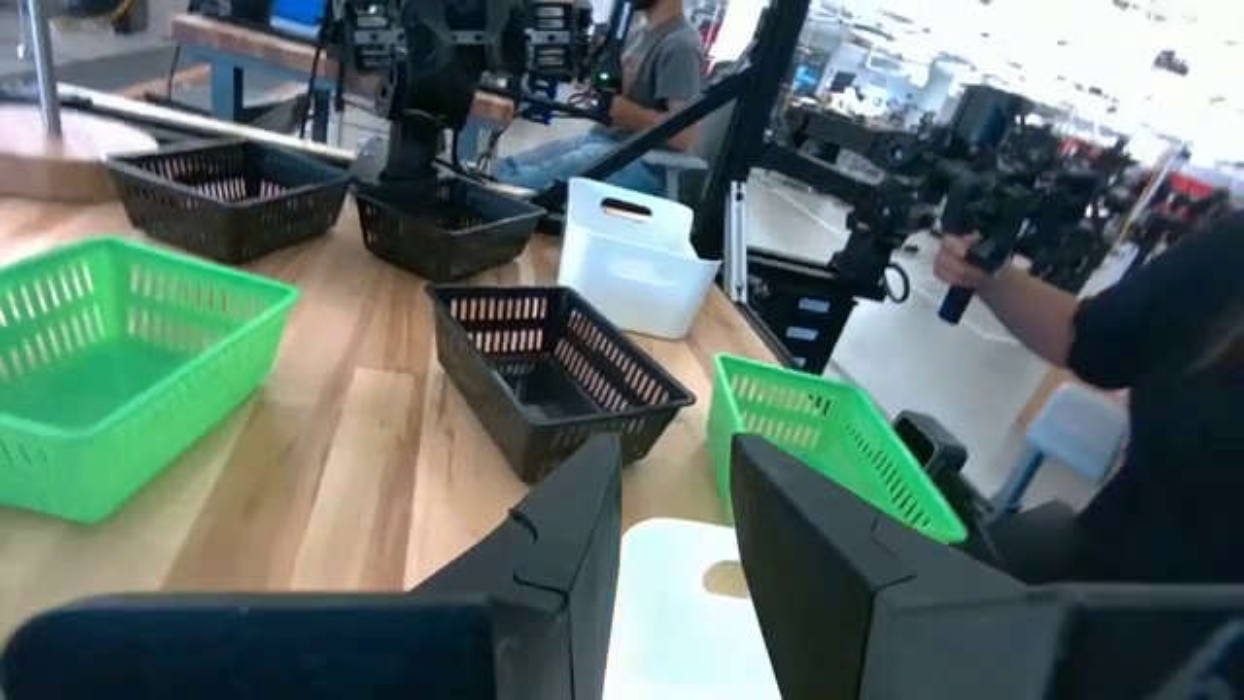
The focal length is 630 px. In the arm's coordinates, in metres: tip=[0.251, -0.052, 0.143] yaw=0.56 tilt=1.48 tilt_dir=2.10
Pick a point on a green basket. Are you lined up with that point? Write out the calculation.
Green basket: pixel (140, 329)
Spot straight below the gripper: below the picture
Gap right in the picture: about -0.252 m
Gap up in the picture: about 0.231 m
Picture right, in the arm's axes = (cos(yaw), sin(yaw)) = (cos(0.56), sin(0.56)) = (0.847, 0.531)
Picture up, in the arm's axes = (-sin(yaw), cos(yaw)) = (-0.531, 0.847)
Move = gap right * picture right + gap up * picture up = -0.252 * (0.847, 0.531) + 0.231 * (-0.531, 0.847) = (-0.336, 0.062) m
Goal = tip + move = (0.251, -0.052) + (-0.336, 0.062) = (-0.085, 0.010) m
Length of the move = sqrt((-0.336)^2 + 0.062^2) = 0.342 m
Lined up (within 0.02 m)? 0.342 >= 0.02, so no
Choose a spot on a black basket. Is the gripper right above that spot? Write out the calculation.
Black basket: pixel (558, 382)
Spot straight below the gripper: below the picture
Gap right in the picture: about -0.014 m
Gap up in the picture: about 0.320 m
Picture right, in the arm's axes = (cos(yaw), sin(yaw)) = (cos(0.56), sin(0.56)) = (0.847, 0.531)
Picture up, in the arm's axes = (-sin(yaw), cos(yaw)) = (-0.531, 0.847)
Move = gap right * picture right + gap up * picture up = -0.014 * (0.847, 0.531) + 0.320 * (-0.531, 0.847) = (-0.182, 0.264) m
Goal = tip + move = (0.251, -0.052) + (-0.182, 0.264) = (0.069, 0.212) m
Length of the move = sqrt((-0.182)^2 + 0.264^2) = 0.321 m
Lined up (within 0.02 m)? 0.321 >= 0.02, so no
